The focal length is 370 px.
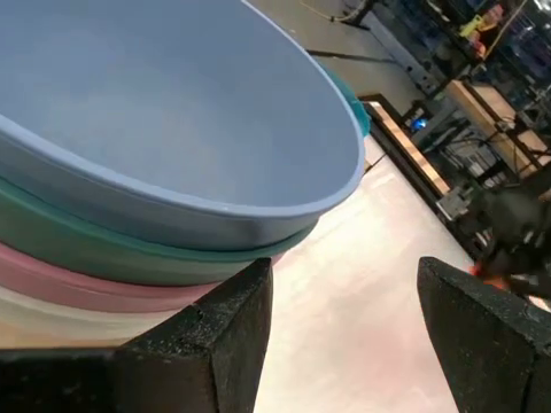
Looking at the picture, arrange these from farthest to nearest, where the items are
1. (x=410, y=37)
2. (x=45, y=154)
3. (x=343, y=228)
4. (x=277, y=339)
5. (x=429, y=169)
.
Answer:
(x=410, y=37) > (x=429, y=169) > (x=343, y=228) > (x=277, y=339) > (x=45, y=154)

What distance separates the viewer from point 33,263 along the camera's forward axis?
9.0 centimetres

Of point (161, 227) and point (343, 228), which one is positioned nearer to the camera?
point (161, 227)

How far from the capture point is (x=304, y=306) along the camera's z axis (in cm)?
44.7

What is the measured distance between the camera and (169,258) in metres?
0.092

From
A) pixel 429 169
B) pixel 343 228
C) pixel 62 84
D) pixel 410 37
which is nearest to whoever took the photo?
pixel 62 84

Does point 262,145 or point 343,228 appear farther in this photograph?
point 343,228

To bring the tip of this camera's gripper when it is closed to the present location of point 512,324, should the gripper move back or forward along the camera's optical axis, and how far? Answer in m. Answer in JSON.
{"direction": "back", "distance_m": 0.046}

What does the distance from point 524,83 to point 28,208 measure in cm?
394.1

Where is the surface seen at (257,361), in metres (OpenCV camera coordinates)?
(-0.004, 0.037, 0.088)

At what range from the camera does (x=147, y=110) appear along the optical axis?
0.186 metres

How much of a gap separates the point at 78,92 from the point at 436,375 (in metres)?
0.532

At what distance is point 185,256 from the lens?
3.70 inches

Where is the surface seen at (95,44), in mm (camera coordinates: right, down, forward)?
(-78, -71, 171)

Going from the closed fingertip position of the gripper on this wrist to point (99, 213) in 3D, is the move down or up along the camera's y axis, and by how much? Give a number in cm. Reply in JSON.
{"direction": "up", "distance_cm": 1.9}

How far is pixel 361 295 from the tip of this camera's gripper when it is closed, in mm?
427

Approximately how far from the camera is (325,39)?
316.1cm

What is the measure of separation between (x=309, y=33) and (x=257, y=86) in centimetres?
316.1

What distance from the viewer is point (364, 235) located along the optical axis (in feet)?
1.958

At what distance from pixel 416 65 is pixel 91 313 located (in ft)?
13.407

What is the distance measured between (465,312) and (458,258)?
73.7cm

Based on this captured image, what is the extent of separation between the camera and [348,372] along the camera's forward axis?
42.3 cm

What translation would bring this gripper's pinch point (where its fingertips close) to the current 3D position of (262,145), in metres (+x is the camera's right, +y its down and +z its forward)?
(-0.027, -0.050, 0.077)

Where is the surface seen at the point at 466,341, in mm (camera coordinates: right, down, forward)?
(41, 29, 76)

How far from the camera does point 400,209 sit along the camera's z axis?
71.5cm

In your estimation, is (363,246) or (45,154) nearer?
(45,154)

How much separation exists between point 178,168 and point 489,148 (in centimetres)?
191.2
